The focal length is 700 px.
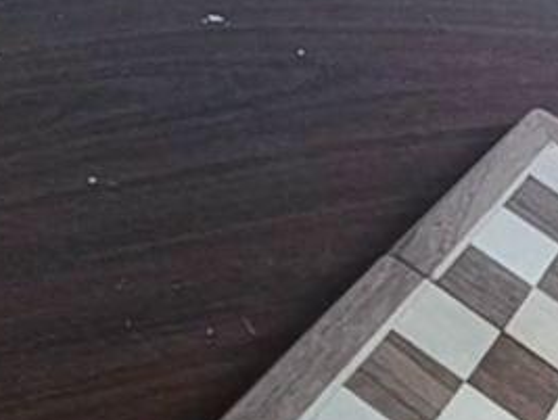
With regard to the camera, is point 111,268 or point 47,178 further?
point 47,178

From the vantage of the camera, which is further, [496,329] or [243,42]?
[243,42]

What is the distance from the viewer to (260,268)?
0.277m

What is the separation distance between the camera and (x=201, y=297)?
0.264 m

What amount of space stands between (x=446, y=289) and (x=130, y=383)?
118 mm

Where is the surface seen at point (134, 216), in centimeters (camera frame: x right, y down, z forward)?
(-5.9, 0.2, 28.6)

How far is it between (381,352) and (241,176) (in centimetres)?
11.5

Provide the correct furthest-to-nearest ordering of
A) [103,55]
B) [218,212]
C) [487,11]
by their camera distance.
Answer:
[487,11] → [103,55] → [218,212]

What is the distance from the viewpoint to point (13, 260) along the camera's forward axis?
0.264 m

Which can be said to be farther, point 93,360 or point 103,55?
point 103,55

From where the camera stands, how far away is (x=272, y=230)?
29.1cm

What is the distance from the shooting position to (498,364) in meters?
0.229

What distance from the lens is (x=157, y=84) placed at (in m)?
0.347

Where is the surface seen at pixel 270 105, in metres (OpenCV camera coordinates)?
(-0.005, -0.051, 0.347)

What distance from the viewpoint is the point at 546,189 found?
0.298 m

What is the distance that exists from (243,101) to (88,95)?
7.6 centimetres

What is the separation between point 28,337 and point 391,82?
23.2cm

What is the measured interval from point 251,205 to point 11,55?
162mm

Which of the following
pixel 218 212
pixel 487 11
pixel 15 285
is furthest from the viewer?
pixel 487 11

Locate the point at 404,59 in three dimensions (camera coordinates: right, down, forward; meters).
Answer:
(0.070, -0.087, 0.395)

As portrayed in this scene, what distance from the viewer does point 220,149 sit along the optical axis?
1.051 feet

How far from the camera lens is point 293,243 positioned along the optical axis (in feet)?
0.945

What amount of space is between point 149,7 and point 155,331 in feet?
0.711
